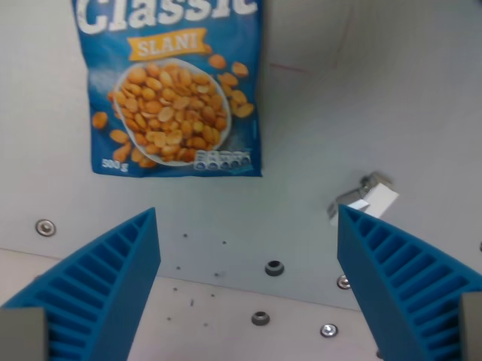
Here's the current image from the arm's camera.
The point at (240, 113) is 33 millimeters above the table.
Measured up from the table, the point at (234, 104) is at 35 millimeters.
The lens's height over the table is 358 millimeters.
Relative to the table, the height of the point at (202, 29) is 38 millimeters.
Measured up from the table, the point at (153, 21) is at 34 millimeters.
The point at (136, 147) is 21 millimeters above the table.
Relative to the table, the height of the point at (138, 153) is 22 millimeters.
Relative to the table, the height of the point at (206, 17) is 38 millimeters.
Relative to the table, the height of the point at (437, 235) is 0 millimeters.
